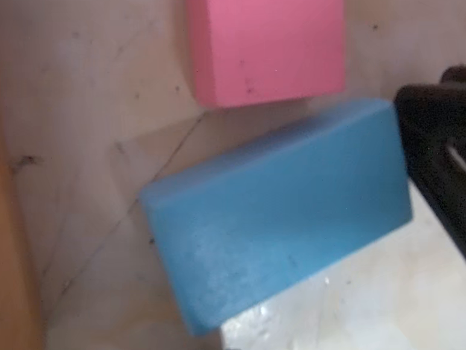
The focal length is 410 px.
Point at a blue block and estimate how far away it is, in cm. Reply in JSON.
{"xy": [264, 214], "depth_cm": 8.1}
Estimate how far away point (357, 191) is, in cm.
8.8
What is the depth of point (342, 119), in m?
0.086
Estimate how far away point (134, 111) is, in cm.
8.4
